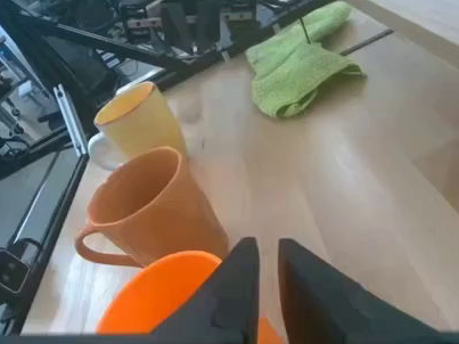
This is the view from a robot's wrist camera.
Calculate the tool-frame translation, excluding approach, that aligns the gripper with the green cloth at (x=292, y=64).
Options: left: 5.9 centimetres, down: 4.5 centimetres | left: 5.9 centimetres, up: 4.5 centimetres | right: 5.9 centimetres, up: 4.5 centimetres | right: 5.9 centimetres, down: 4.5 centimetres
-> right: 5.9 centimetres, up: 4.5 centimetres
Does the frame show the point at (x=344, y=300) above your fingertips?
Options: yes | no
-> no
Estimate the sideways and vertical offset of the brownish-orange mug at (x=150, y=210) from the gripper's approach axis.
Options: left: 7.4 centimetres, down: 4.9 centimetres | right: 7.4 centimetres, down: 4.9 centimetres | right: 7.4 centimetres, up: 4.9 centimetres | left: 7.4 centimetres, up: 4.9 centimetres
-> left: 7.4 centimetres, down: 4.9 centimetres
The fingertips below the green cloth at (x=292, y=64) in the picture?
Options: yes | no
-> yes
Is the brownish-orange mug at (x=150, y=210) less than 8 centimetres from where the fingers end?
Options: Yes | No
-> No
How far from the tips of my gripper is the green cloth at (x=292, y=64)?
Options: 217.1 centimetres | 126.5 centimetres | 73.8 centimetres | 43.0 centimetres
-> 43.0 centimetres
